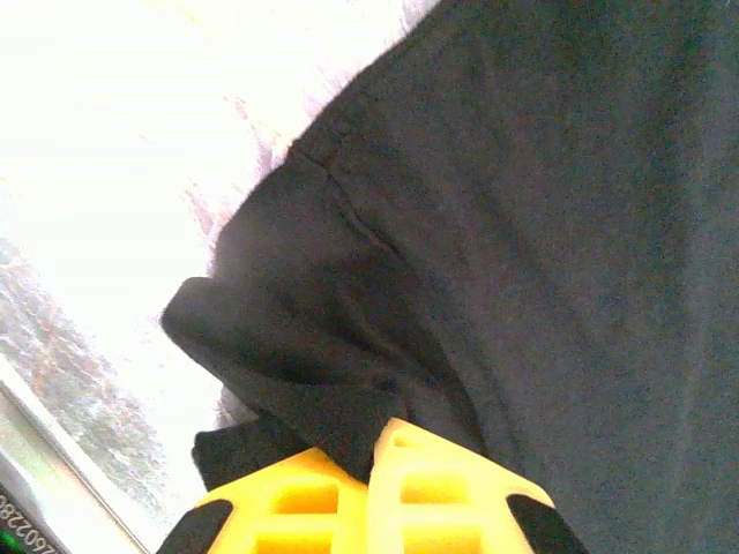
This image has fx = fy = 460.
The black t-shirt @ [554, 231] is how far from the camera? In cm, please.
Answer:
About 16.8 centimetres.
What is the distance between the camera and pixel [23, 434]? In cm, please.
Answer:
About 16.1 centimetres.
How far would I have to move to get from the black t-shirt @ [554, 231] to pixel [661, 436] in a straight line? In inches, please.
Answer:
About 4.2 inches.
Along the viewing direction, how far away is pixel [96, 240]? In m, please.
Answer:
About 0.149 metres.
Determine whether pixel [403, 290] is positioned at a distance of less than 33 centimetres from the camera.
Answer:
Yes.
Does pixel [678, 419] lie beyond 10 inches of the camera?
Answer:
No.
